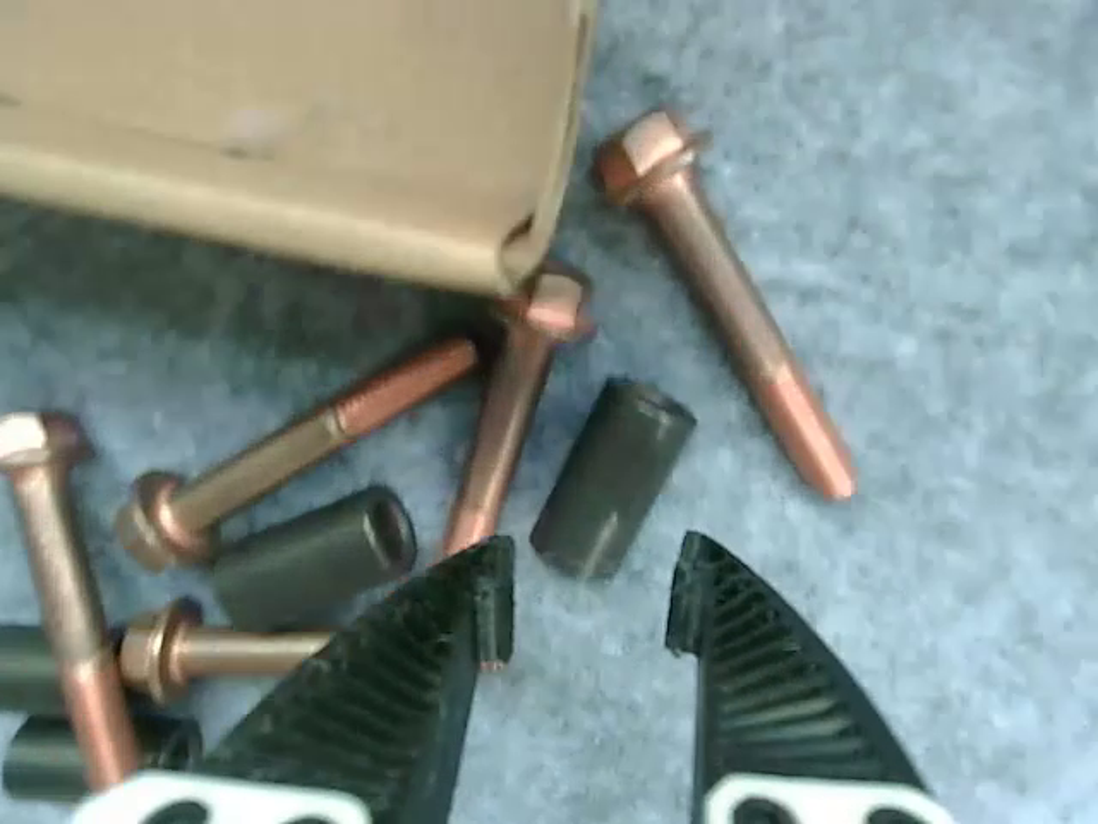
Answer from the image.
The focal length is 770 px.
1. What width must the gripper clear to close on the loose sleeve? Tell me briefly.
The loose sleeve: about 1.7 centimetres.
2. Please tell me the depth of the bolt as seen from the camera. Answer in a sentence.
I'd say 13.5 centimetres.
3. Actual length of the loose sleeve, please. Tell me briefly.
Looks like 3.9 centimetres.
